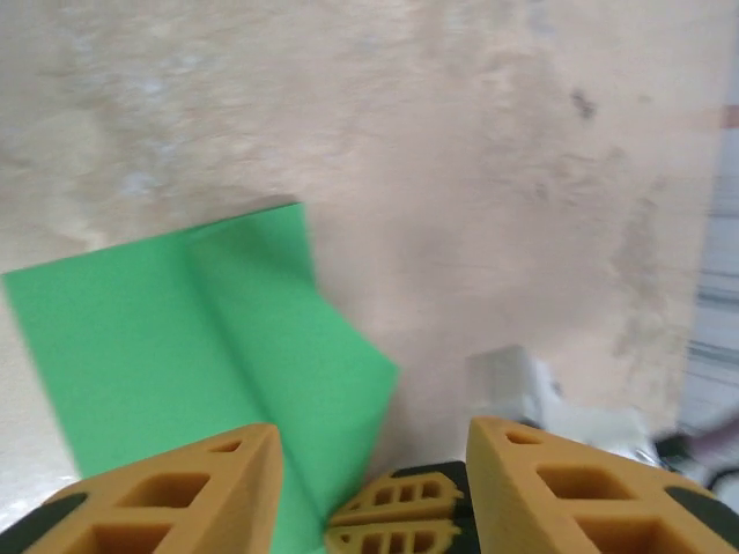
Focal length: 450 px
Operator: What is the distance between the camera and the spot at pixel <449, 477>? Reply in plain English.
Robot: The estimated depth of the spot at pixel <449, 477> from the camera is 208 millimetres.
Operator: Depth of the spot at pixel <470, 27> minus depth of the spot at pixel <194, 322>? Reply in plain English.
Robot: The additional distance from the camera to the spot at pixel <470, 27>, beyond the spot at pixel <194, 322>, is 65 millimetres.
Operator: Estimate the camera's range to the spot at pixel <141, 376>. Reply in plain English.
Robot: The spot at pixel <141, 376> lies at roughly 150 millimetres from the camera.
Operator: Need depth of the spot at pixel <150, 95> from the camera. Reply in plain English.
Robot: Relative to the camera, the spot at pixel <150, 95> sits at a depth of 138 millimetres.
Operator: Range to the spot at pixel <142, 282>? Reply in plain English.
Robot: In camera coordinates, the spot at pixel <142, 282> has a depth of 146 millimetres.
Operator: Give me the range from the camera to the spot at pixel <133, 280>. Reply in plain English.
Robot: The depth of the spot at pixel <133, 280> is 144 millimetres.
